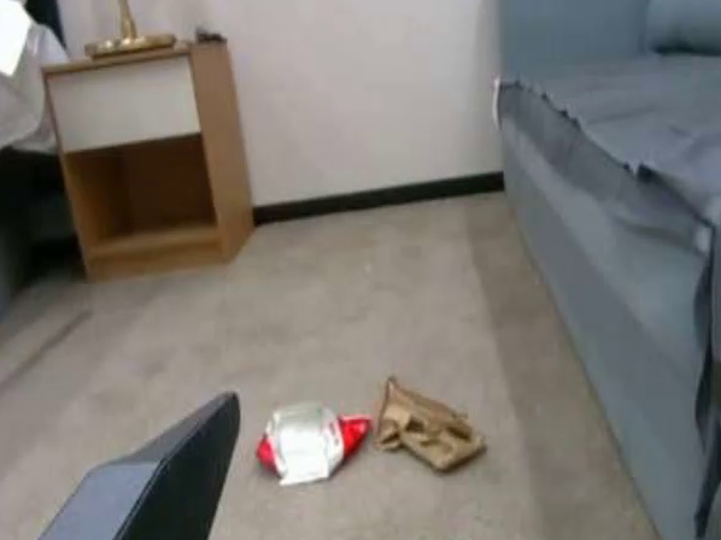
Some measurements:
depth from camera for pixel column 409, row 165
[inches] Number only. 75.7
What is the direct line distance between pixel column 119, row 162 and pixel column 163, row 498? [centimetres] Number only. 199.5
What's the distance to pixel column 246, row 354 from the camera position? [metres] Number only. 1.175
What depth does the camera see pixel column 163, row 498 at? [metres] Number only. 0.089
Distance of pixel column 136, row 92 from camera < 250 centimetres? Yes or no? Yes.
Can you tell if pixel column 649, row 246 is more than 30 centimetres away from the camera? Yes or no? Yes.
